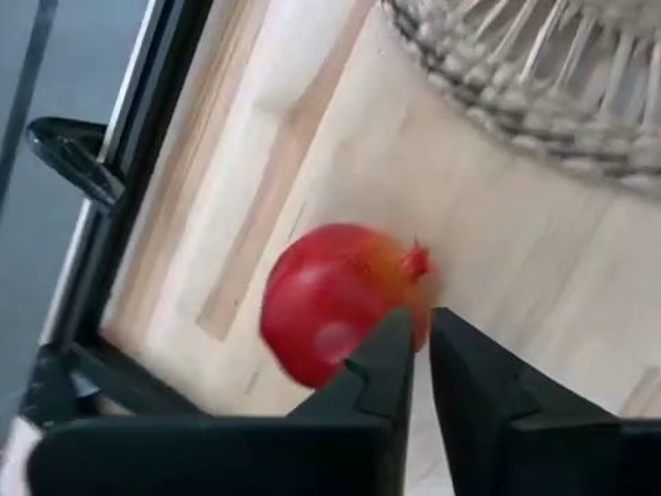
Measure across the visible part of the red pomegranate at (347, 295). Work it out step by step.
True span ≈ 9.3 cm
Edge pixels: (259, 331), (431, 262)
Span in pixels = sqrt((431 - 259)^2 + (331 - 262)^2) = 185 px
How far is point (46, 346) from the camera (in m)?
0.304
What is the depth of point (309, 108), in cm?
25.1
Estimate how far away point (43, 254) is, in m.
1.444
